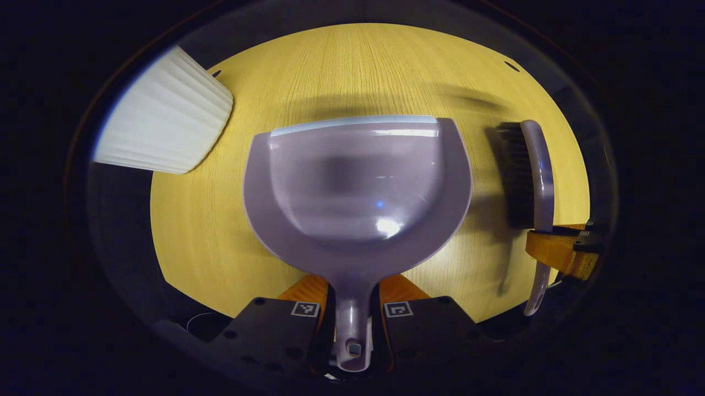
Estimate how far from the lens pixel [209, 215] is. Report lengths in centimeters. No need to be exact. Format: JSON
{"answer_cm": 19}
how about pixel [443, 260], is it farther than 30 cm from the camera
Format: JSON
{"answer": false}
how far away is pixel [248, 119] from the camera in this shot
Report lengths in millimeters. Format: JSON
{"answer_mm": 192}
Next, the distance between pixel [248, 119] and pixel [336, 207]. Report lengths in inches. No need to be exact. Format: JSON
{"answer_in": 8}
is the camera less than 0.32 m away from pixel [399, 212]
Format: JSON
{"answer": true}
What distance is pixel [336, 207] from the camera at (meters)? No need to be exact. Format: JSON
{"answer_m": 0.16}
